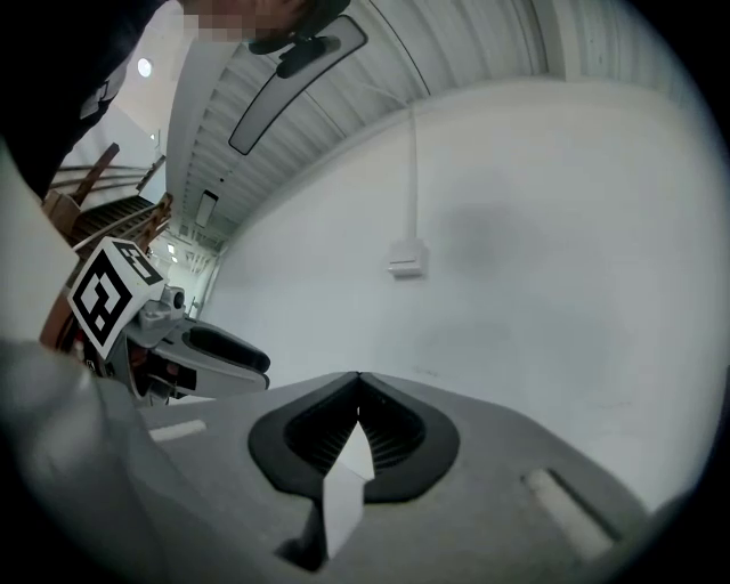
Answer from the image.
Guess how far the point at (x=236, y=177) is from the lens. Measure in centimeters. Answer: The point at (x=236, y=177) sits about 158.5 centimeters away.
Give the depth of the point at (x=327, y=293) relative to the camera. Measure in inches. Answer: It's about 22.4 inches away.
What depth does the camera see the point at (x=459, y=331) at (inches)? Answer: Approximately 12.1 inches.
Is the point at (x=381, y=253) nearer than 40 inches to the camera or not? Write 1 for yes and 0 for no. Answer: 1
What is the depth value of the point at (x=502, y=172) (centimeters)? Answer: It's 33.3 centimeters away.
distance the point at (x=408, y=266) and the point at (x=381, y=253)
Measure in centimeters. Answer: approx 13.2 centimeters
